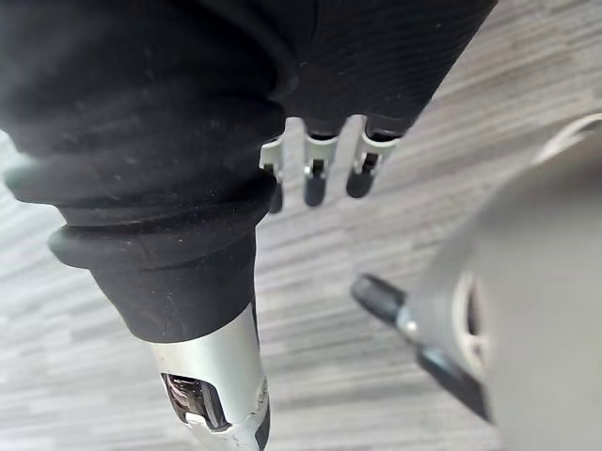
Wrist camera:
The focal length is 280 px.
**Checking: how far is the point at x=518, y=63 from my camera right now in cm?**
That's 48.9 centimeters.

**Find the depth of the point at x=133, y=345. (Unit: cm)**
I'd estimate 69.8 centimeters.

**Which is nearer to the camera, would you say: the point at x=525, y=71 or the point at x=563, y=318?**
The point at x=563, y=318, I think.

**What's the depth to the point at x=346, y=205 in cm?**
The camera is 56.7 centimeters from the point at x=346, y=205.

